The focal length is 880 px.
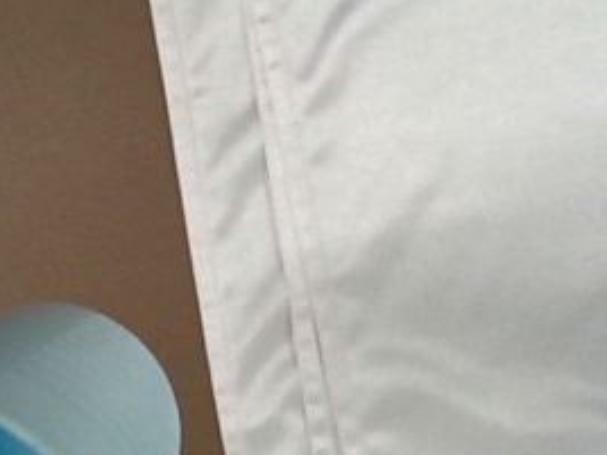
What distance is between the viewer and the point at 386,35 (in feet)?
1.38

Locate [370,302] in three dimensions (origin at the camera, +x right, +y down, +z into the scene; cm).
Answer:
(3.1, 3.6, 43.1)

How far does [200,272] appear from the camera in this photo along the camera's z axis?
1.408ft

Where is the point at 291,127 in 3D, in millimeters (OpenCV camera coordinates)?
(-7, -48, 422)

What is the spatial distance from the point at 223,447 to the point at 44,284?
120 mm

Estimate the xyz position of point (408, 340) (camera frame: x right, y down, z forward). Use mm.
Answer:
(50, 55, 433)

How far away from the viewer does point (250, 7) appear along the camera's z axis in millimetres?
418

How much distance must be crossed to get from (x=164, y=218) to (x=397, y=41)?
0.14 m

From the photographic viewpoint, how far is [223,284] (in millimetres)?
430

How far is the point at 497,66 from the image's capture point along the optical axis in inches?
16.71

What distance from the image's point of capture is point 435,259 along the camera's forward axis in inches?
16.96

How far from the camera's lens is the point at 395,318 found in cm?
43.2

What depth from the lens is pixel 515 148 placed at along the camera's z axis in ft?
1.40

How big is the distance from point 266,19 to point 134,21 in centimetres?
6.4

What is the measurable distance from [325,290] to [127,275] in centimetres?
9.7

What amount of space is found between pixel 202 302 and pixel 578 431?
0.630 feet

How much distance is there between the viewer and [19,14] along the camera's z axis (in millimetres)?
416

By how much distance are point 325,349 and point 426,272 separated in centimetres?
6.2
